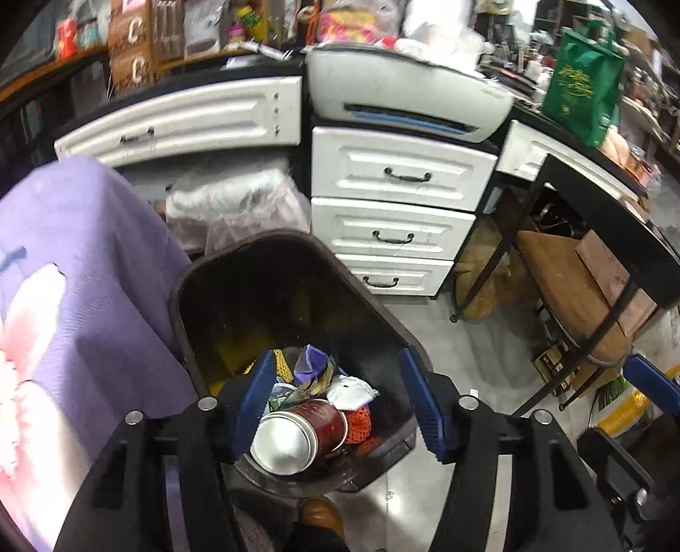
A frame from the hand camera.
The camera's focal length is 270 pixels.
Q: Say the depth of the dark brown trash bin at <216, 269>. (Unit: inches)
A: 12.5 inches
Q: Q: distance between the dark brown trash bin at <216, 269> and the white drawer cabinet at <395, 208>, in inches?
A: 17.3 inches
Q: What's the spatial distance between the red paper cup at <301, 435> and the printer at <408, 94>, in inches?
A: 20.3 inches
